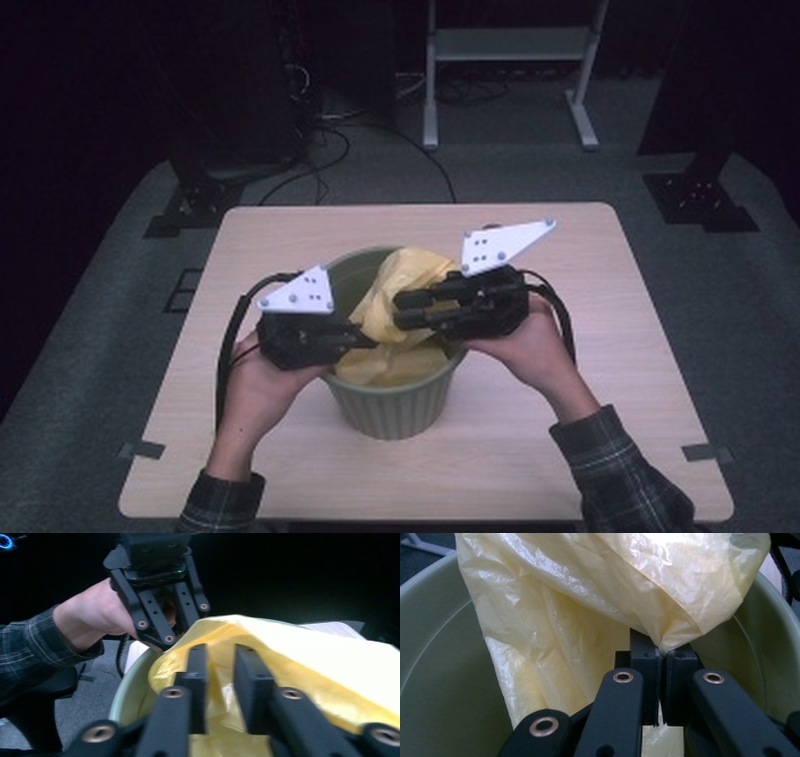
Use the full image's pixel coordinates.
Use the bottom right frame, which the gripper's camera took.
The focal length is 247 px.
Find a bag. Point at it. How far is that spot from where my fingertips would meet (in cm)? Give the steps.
Where the fingertips would meet: at (652, 637), depth ≈ 11.4 cm
Bag: at (606, 570), depth ≈ 8.8 cm
Forward = object depth - fingertip depth = 8.8 - 11.4 = -2.6 cm
Right of the fingertips ≈ -1.8 cm
Down from the fingertips ≈ -2.6 cm
Total distance = √(forward² + right² + down²) = √((-2.6)² + (-1.8)² + (-2.6)²) = 4.1 cm
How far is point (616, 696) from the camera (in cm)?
6.3
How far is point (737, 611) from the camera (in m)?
0.156
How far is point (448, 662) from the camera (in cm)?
15.6
